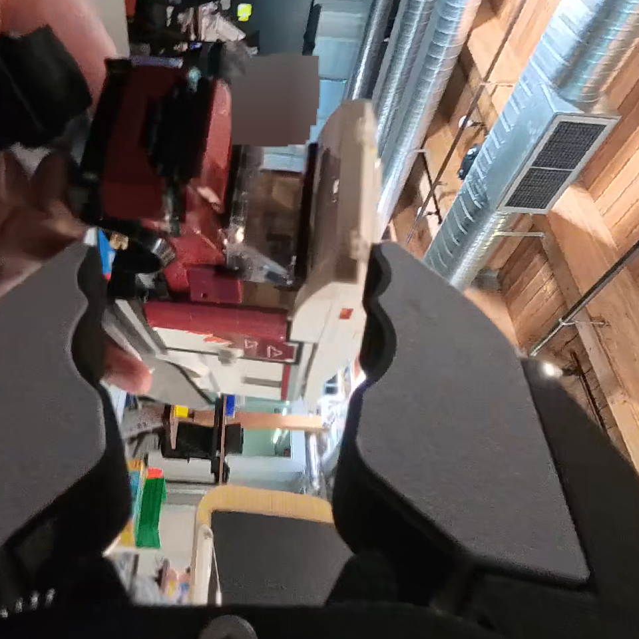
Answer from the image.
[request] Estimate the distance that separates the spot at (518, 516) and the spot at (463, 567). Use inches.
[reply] 0.4 in.
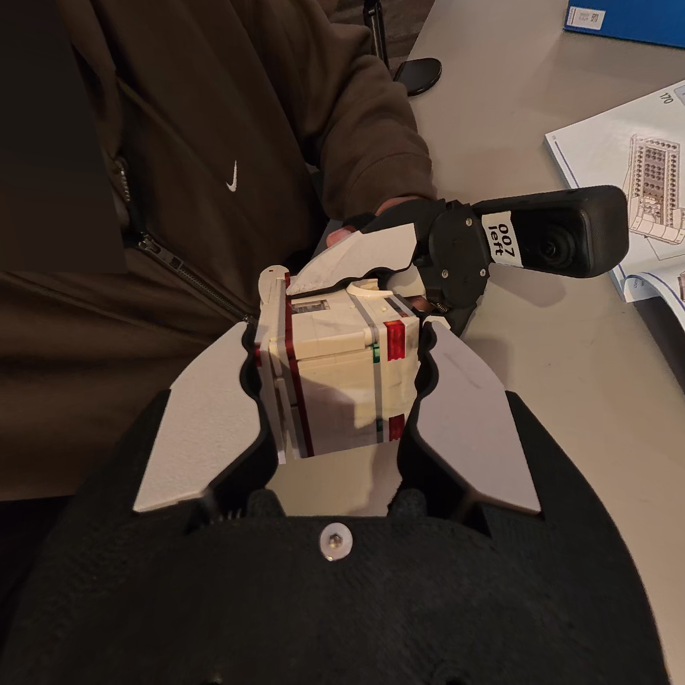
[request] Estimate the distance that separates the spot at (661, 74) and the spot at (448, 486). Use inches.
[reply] 18.2 in.
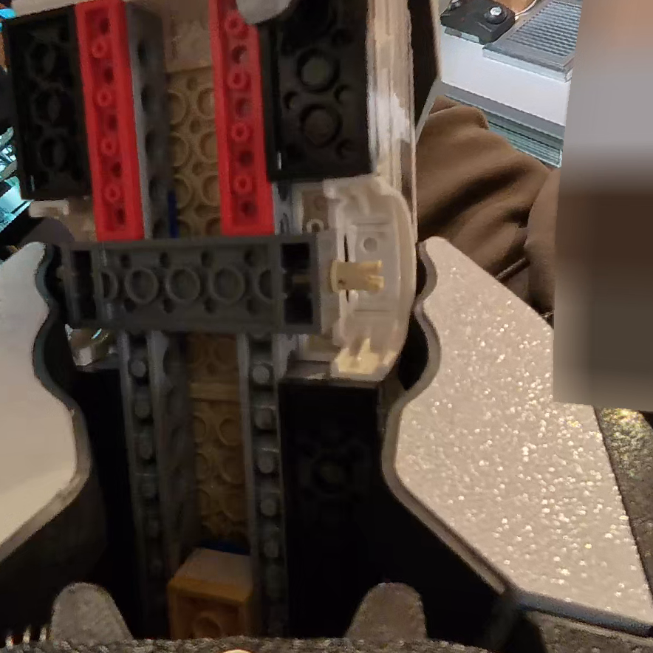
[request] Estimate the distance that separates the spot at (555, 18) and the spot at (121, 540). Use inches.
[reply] 120.6 in.
